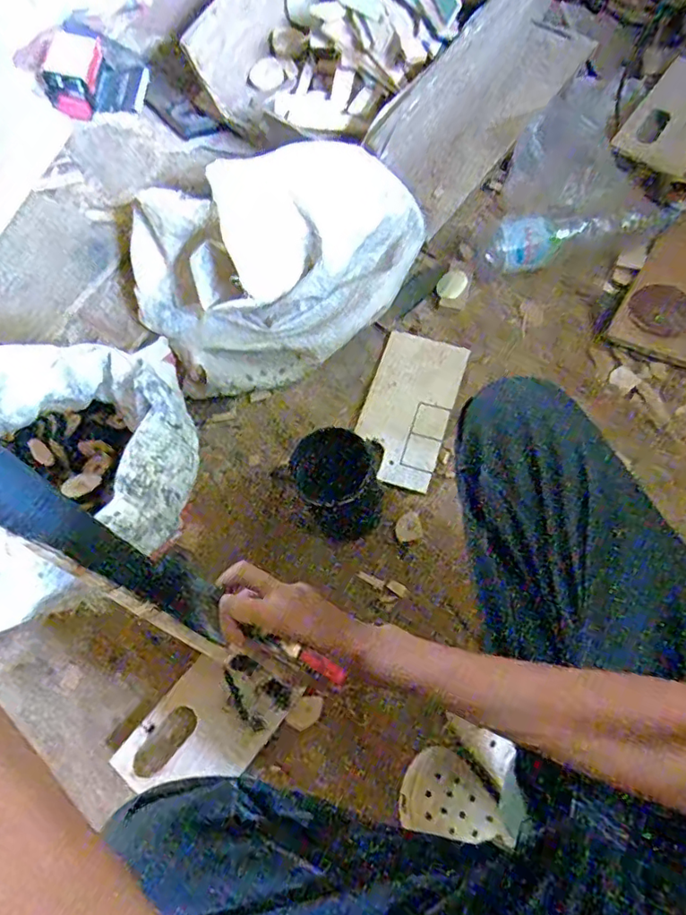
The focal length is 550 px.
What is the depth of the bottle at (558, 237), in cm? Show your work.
Opposite edges: (490, 236), (669, 226)
Actual span ≈ 29.7 cm
Span in the image = √((669 - 490)² + (236 - 226)²) = 179 px
Distance from the camera = focal length × actual span / span in the image = 550 × 29.7 / 179 = 91.3 cm
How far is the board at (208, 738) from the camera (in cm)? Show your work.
Opposite edges: (223, 666), (123, 780)
Actual span ≈ 18.2 cm
Span in the image = √((223 - 123)² + (780 - 666)²) = 152 px
Distance from the camera = focal length × actual span / span in the image = 550 × 18.2 / 152 = 65.9 cm
